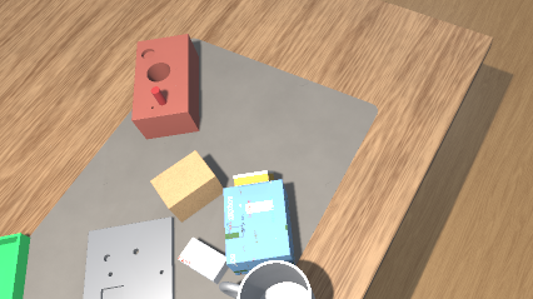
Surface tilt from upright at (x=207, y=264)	90 deg
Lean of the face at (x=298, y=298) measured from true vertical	90 deg
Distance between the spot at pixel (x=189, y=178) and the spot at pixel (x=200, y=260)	11.4 centimetres
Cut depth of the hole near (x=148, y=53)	0.7 centimetres
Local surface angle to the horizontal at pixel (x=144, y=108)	0 deg
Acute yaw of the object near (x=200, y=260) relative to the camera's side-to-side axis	33 deg
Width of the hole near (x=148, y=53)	2.2 centimetres
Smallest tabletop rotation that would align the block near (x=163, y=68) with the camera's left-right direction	86 deg
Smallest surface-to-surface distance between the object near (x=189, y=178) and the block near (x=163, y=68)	6.8 centimetres
